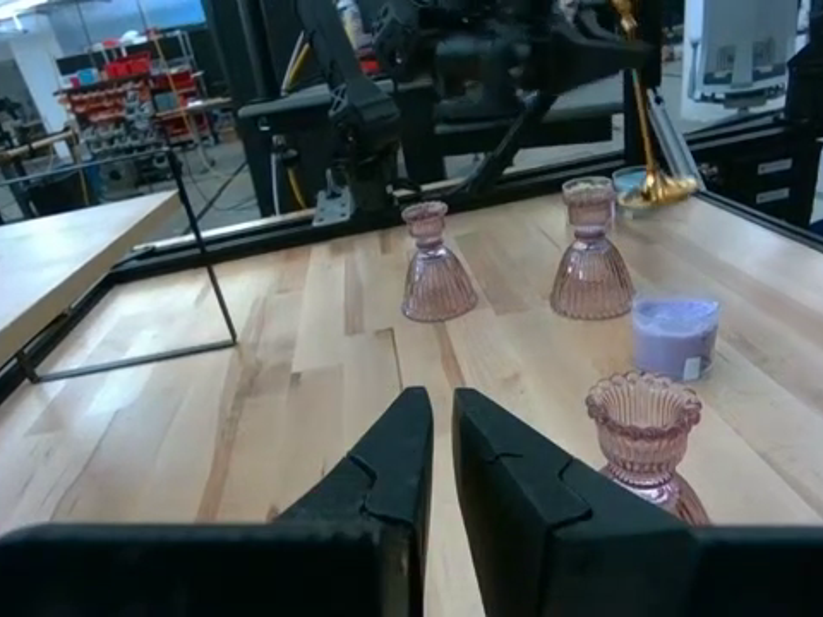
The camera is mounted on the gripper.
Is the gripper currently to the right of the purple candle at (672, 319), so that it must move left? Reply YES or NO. NO.
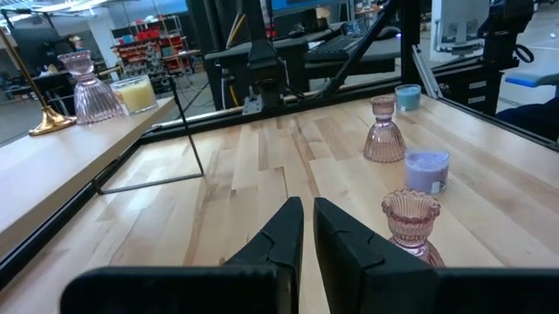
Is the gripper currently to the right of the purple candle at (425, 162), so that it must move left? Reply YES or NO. NO.
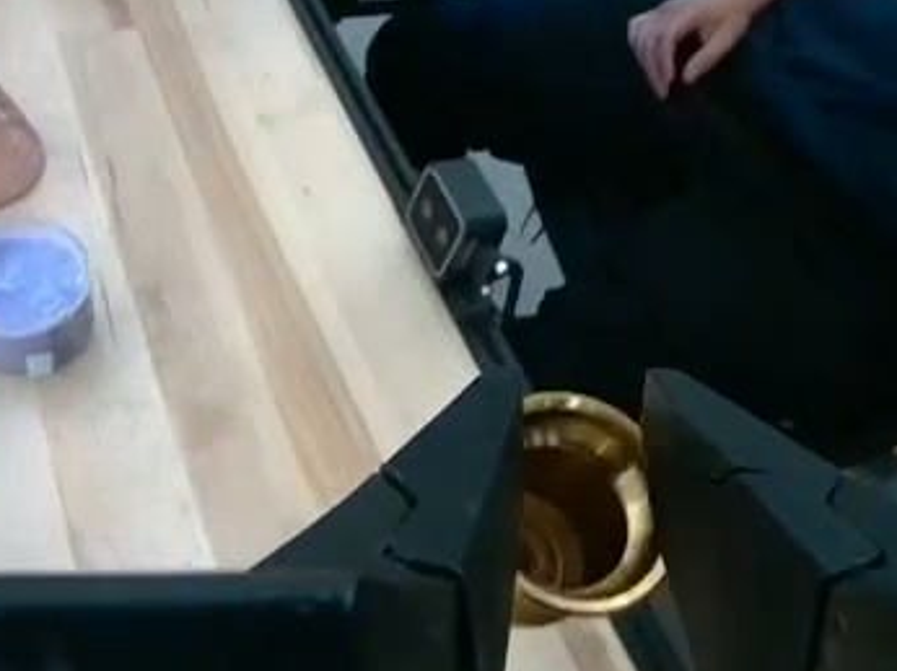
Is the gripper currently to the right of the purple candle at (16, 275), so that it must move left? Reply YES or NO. YES.
